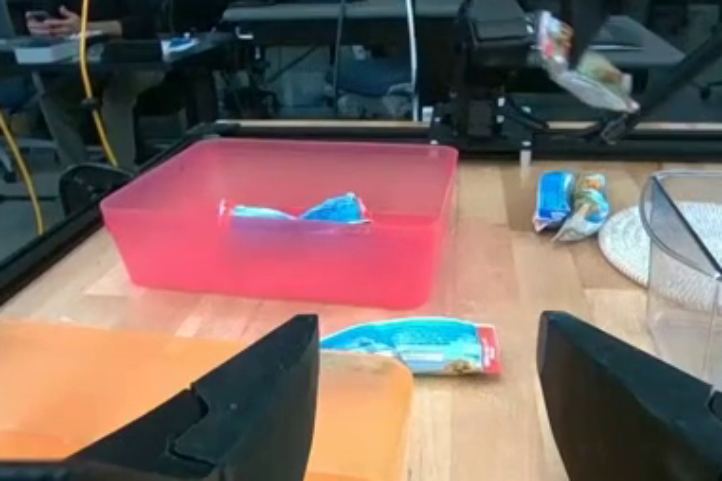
Query: I need the approach-axis distance from the fingertips to the bar at <580, 61>.
Result: approximately 40.2cm
Query: Where does the bar at <580, 61> lie vertically with respect to the gripper's line of approach, according to the wrist camera?
Result: 1.9cm up
Query: How should I move, left or right, to get my gripper in line with the bar at <580, 61>?
Result: right
